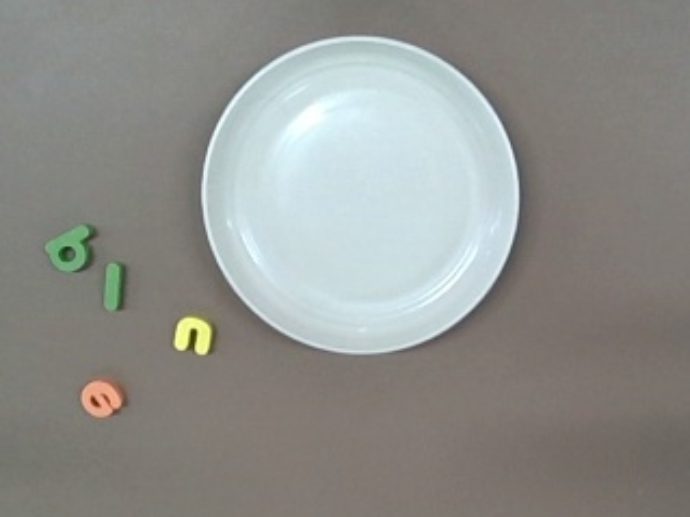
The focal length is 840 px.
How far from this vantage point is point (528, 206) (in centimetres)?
55.0

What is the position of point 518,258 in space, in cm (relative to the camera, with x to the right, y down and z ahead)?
(11.7, 0.0, 55.5)

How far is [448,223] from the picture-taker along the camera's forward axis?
55.2 centimetres

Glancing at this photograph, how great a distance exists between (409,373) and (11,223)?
0.932ft

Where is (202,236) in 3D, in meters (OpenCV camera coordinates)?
(-0.094, -0.014, 0.571)

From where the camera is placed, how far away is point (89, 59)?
22.05 inches

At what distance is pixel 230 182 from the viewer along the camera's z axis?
551 millimetres

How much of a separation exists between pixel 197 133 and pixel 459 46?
17.8cm

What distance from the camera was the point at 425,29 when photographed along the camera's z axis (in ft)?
1.772

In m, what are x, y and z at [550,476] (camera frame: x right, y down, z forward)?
(0.146, 0.155, 0.573)

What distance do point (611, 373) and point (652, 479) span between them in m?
0.085

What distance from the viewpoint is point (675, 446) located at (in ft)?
1.845

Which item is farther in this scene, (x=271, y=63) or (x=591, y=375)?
(x=591, y=375)

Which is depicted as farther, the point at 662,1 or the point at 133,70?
the point at 133,70

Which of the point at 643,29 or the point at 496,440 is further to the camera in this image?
the point at 496,440

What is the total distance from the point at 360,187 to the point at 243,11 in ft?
0.430

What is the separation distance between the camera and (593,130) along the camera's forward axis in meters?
0.540

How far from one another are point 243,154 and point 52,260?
14.7cm

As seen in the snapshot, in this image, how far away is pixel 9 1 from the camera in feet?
1.834

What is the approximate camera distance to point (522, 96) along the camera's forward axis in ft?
1.774

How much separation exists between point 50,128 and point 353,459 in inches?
11.77
